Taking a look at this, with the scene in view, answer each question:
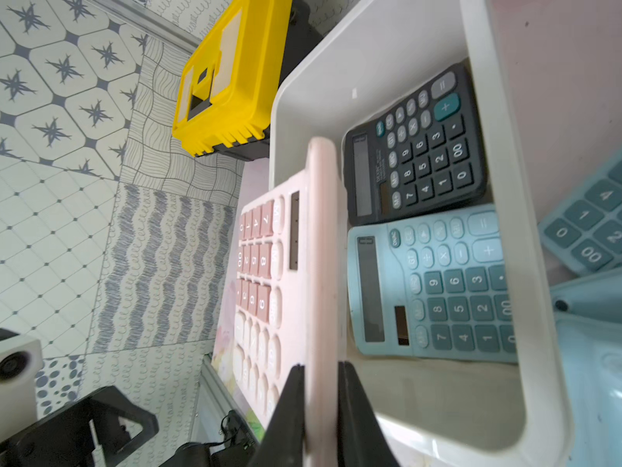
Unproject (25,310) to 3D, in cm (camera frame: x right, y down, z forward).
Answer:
(-54.5, 13.7, 51.8)

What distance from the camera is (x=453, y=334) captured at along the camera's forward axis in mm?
219

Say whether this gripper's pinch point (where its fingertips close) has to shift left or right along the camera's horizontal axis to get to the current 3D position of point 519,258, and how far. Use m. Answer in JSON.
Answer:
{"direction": "right", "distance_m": 0.086}

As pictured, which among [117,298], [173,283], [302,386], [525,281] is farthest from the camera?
[173,283]

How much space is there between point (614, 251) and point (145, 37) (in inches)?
32.30

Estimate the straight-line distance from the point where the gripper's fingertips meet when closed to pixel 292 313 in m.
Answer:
0.025

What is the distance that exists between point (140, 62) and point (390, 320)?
2.323 feet

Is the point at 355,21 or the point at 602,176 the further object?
the point at 355,21

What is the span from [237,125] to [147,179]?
379mm

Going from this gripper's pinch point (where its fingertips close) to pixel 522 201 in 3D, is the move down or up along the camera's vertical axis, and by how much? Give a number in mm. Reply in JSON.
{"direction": "up", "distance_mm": 62}

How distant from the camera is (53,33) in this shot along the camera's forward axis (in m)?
0.497

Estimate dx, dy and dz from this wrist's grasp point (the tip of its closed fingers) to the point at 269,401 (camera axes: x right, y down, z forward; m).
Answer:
(-0.022, 0.022, 0.024)

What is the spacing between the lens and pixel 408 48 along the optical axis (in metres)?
0.237

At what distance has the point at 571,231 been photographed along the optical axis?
0.189 metres

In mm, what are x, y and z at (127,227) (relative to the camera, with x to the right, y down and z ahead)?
(-412, -13, 601)

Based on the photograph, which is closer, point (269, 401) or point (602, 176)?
point (269, 401)

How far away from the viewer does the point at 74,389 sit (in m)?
0.581

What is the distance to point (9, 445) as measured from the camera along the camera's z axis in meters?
0.214

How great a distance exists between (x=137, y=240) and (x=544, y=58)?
742mm

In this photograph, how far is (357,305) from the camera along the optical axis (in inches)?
10.31

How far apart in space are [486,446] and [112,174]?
0.713 metres

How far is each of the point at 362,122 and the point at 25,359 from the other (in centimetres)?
39.1

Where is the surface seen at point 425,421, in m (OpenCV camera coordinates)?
(0.061, 0.093, 0.139)

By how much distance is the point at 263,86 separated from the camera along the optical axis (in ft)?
1.045

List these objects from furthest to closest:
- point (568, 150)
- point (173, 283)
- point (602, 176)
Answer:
point (173, 283), point (568, 150), point (602, 176)

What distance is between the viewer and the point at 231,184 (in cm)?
73.9

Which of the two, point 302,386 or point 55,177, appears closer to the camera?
point 302,386
